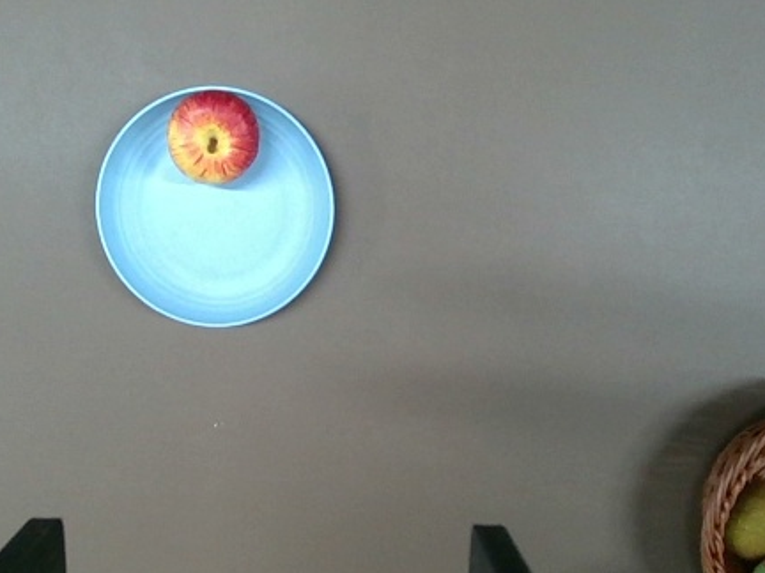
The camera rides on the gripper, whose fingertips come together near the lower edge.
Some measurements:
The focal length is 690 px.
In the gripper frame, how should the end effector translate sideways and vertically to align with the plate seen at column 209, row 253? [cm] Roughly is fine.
left by 8 cm, up by 7 cm
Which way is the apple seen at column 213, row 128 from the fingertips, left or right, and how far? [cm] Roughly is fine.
left by 7 cm
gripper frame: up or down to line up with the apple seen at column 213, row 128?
up
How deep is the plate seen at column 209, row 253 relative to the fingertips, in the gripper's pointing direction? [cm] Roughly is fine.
roughly 44 cm
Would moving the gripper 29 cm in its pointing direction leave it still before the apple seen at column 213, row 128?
yep
